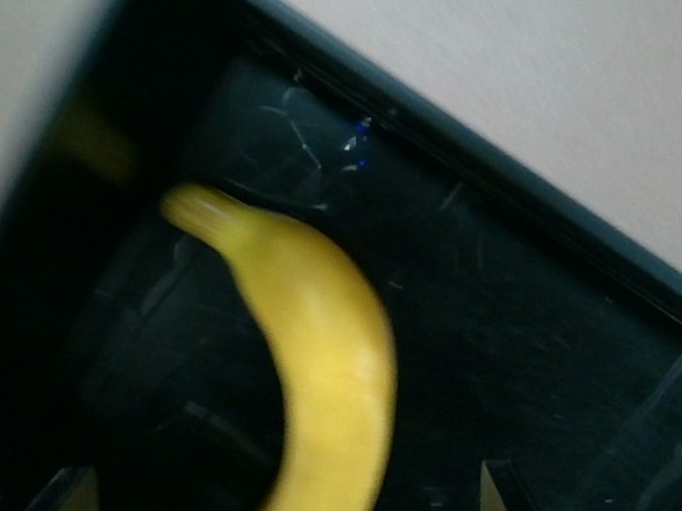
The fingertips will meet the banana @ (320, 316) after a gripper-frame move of 0.6cm right, 3.1cm up and 4.9cm forward.
